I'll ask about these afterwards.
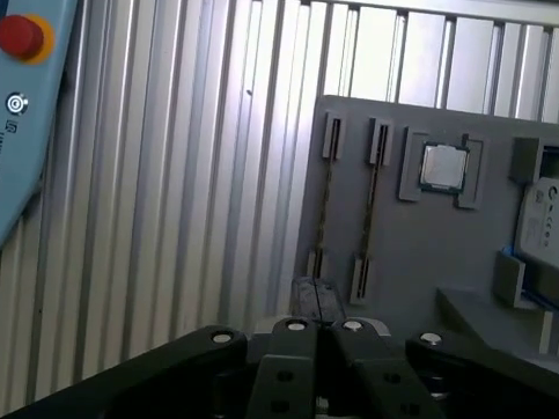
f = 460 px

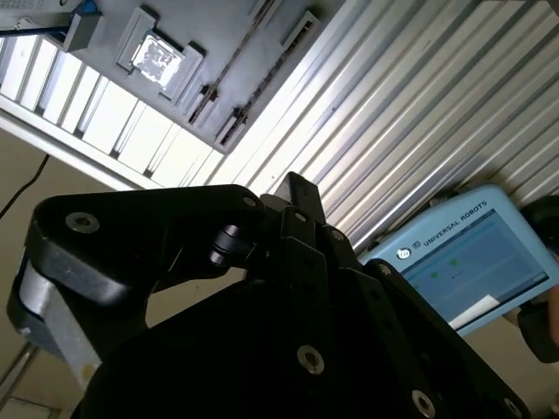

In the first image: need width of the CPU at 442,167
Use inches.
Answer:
1.3
